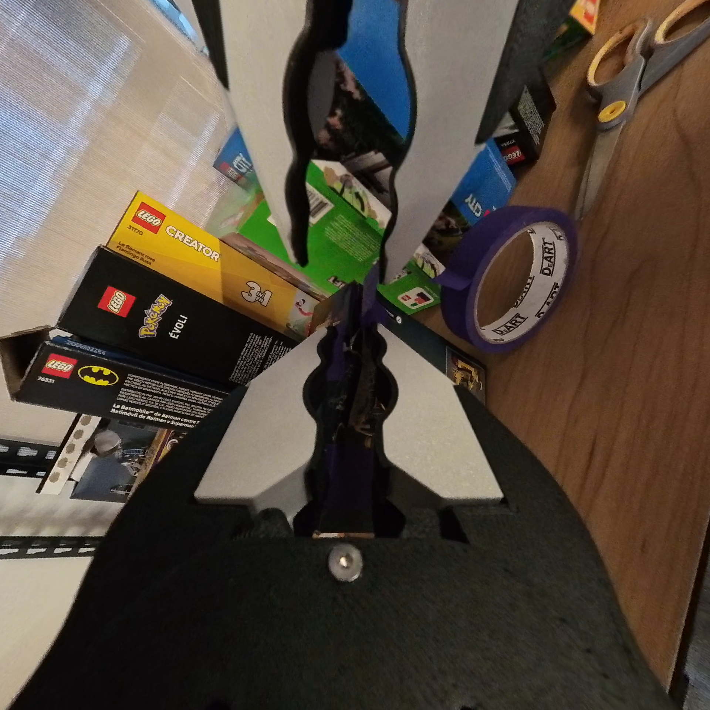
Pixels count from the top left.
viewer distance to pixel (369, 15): 18.1 cm
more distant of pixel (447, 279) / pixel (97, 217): Pixel (97, 217)
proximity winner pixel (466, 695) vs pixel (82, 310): Pixel (466, 695)
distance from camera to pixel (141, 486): 6.6 cm
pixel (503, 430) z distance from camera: 7.9 cm
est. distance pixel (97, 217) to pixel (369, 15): 50.2 cm
